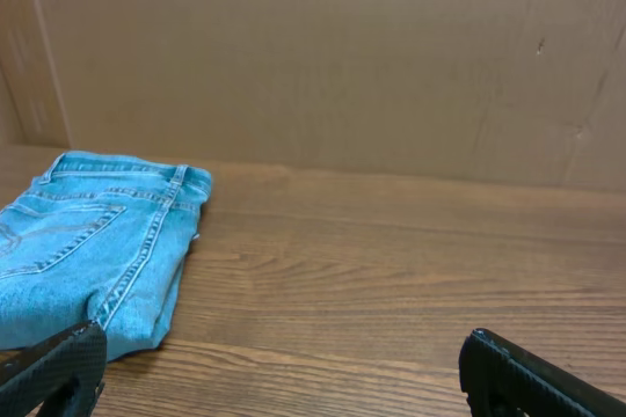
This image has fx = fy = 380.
Say whether the arm needs to shift left or right to align with the denim at pixel (74,258). -> Left
Along the viewing direction, how far away is the denim at pixel (74,258)? I need it in centimeters. -> About 30.6 centimeters
L/R offset to the back pocket at pixel (31,238) from the tips? I need it in centimeters. -> 22.5 centimeters left
Ignoring left-right and up-down, how far ahead of the fingers along the gripper's pointing direction is the back pocket at pixel (31,238)? I need it in centimeters. -> About 21.4 centimeters
